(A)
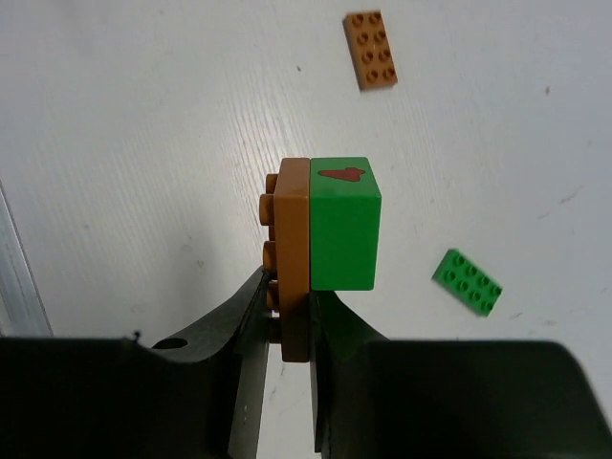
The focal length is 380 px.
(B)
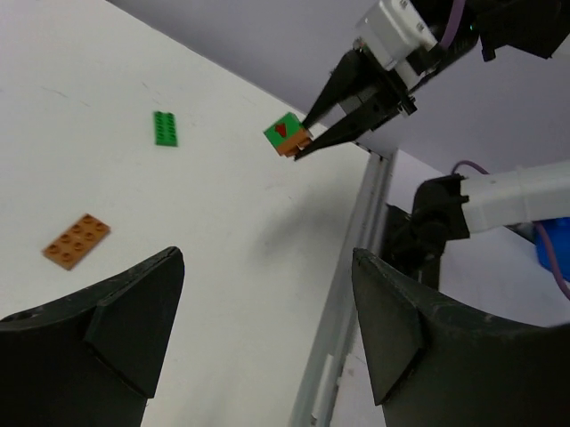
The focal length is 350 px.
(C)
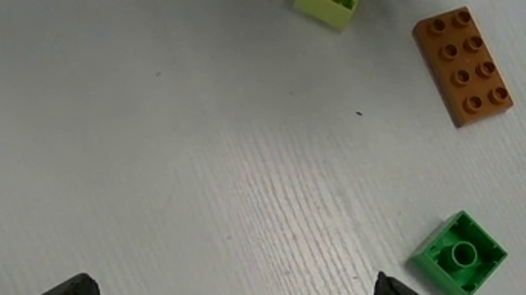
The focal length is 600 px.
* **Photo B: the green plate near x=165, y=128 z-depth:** 20.6 inches
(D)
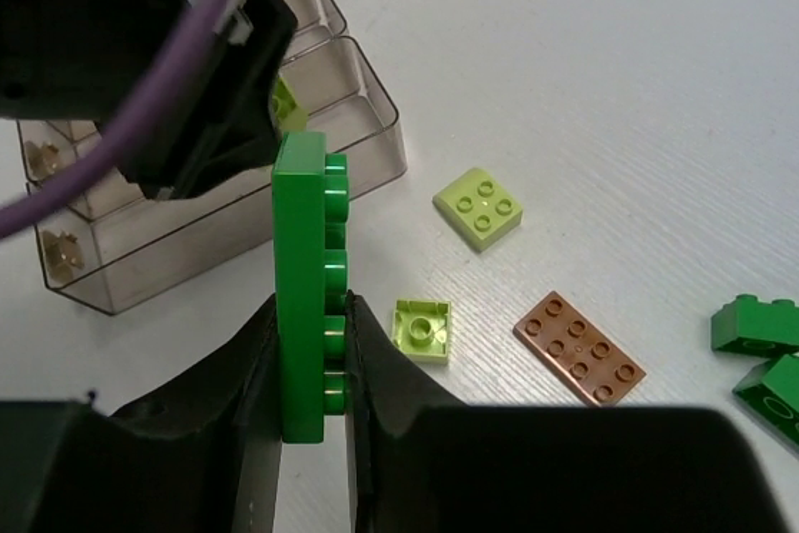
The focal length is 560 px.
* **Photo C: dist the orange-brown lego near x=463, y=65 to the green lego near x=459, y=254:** 4.2 inches
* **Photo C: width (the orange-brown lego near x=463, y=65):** 1.3 inches
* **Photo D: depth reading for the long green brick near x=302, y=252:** 4.2 inches
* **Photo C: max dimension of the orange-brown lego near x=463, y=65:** 2.5 inches
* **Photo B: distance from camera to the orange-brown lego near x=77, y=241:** 14.7 inches
